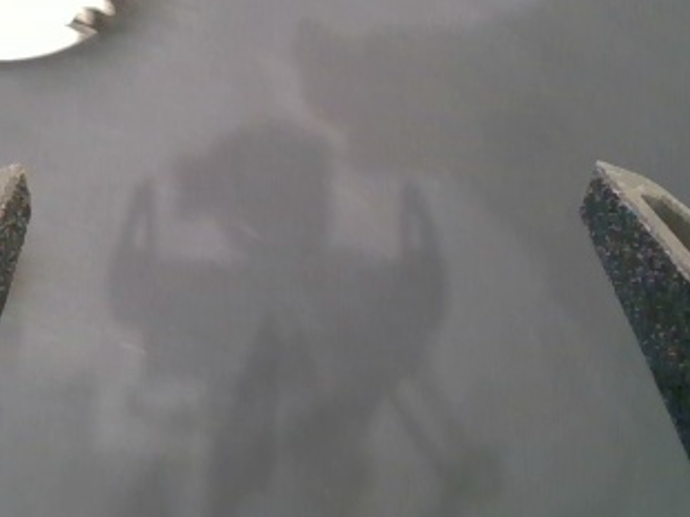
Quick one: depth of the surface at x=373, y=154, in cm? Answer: 28.5 cm.
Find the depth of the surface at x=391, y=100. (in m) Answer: 0.283 m.
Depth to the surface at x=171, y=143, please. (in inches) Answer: 10.9 in.
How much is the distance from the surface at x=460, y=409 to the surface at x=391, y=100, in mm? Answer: 127 mm.
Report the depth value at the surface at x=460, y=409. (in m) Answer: 0.304 m.
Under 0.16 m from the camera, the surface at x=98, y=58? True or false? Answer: False.
